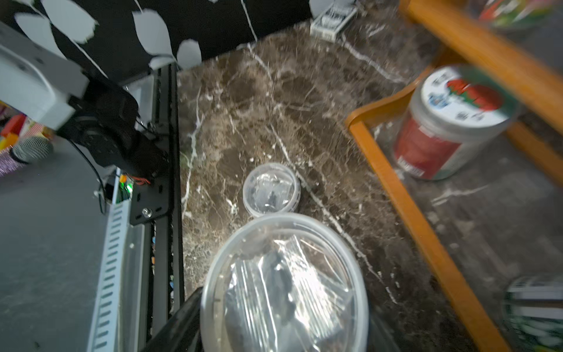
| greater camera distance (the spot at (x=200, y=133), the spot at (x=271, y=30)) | spot at (x=271, y=30) |
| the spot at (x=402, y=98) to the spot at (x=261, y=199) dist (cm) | 24.2 |
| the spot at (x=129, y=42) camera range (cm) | 46.6 |
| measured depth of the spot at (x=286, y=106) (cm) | 37.2 |
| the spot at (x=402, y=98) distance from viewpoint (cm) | 28.2 |
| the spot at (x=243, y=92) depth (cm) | 41.3 |
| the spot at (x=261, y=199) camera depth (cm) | 23.3 |
